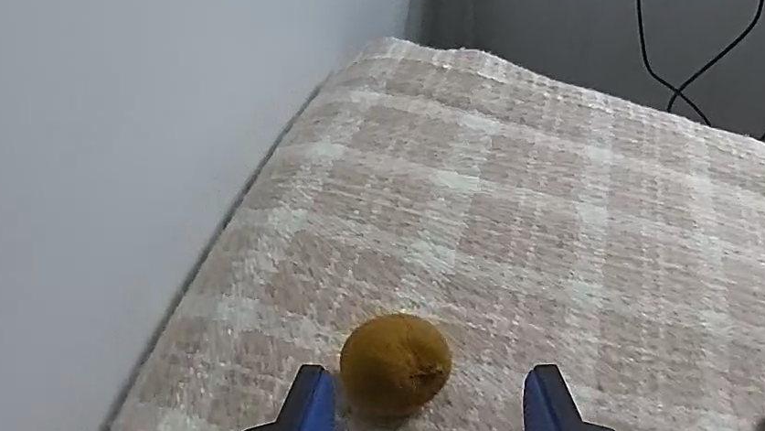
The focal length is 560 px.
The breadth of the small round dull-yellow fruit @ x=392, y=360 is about 2.7 centimetres.
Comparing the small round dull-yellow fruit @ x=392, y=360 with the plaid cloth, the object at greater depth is the plaid cloth.
